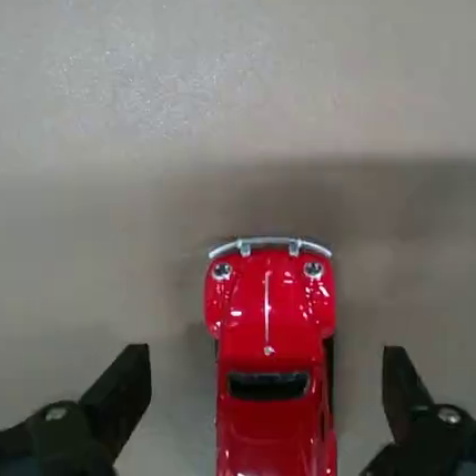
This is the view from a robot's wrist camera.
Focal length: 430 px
**Are the gripper fingertips closer than 5 cm to the red car located at (269,355)?**
yes

